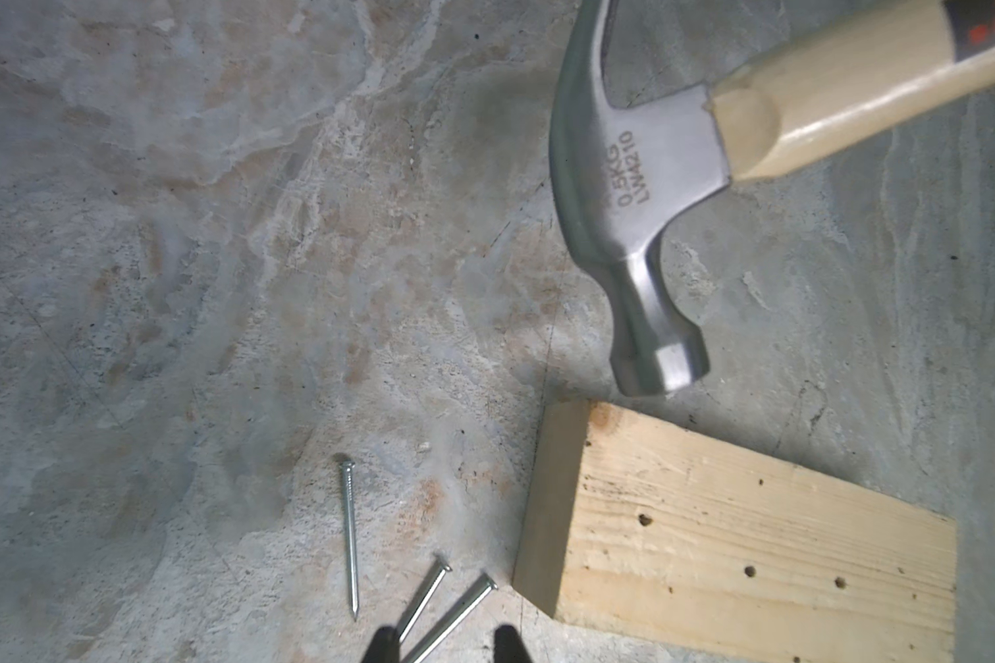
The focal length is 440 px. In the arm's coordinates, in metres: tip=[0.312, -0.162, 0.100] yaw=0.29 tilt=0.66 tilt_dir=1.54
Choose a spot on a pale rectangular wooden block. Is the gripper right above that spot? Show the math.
Pale rectangular wooden block: pixel (687, 540)
Going straight down, the gripper lands at: (393, 555)
Gap right in the picture ≈ 0.111 m
Gap up in the picture ≈ 0.006 m
Picture right, in the arm's axes = (cos(yaw), sin(yaw)) = (cos(0.29), sin(0.29)) = (0.958, 0.286)
Picture up, in the arm's axes = (-sin(yaw), cos(yaw)) = (-0.286, 0.958)
Move = gap right * picture right + gap up * picture up = 0.111 * (0.958, 0.286) + 0.006 * (-0.286, 0.958) = (0.105, 0.037) m
Goal = tip + move = (0.312, -0.162) + (0.105, 0.037) = (0.417, -0.125) m
Distance to move = sqrt(0.105^2 + 0.037^2) = 0.111 m
Lined up (within 0.02 m)? 0.111 >= 0.02, so no
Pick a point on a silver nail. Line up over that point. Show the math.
Silver nail: pixel (345, 463)
Going straight down, the gripper lands at: (393, 555)
Gap right in the picture ≈ -0.021 m
Gap up in the picture ≈ 0.035 m
Picture right, in the arm's axes = (cos(yaw), sin(yaw)) = (cos(0.29), sin(0.29)) = (0.958, 0.286)
Picture up, in the arm's axes = (-sin(yaw), cos(yaw)) = (-0.286, 0.958)
Move = gap right * picture right + gap up * picture up = -0.021 * (0.958, 0.286) + 0.035 * (-0.286, 0.958) = (-0.030, 0.028) m
Goal = tip + move = (0.312, -0.162) + (-0.030, 0.028) = (0.282, -0.134) m
Distance to move = sqrt((-0.030)^2 + 0.028^2) = 0.041 m
Lined up to begin with (within 0.02 m)? 0.041 >= 0.02, so no
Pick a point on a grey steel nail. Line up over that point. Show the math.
Grey steel nail: pixel (485, 584)
Going straight down, the gripper lands at: (393, 555)
Gap right in the picture ≈ 0.039 m
Gap up in the picture ≈ -0.013 m
Picture right, in the arm's axes = (cos(yaw), sin(yaw)) = (cos(0.29), sin(0.29)) = (0.958, 0.286)
Picture up, in the arm's axes = (-sin(yaw), cos(yaw)) = (-0.286, 0.958)
Move = gap right * picture right + gap up * picture up = 0.039 * (0.958, 0.286) + (-0.013) * (-0.286, 0.958) = (0.041, -0.001) m
Goal = tip + move = (0.312, -0.162) + (0.041, -0.001) = (0.353, -0.163) m
Distance to move = sqrt(0.041^2 + (-0.001)^2) = 0.041 m
Lined up to begin with (within 0.02 m)? 0.041 >= 0.02, so no
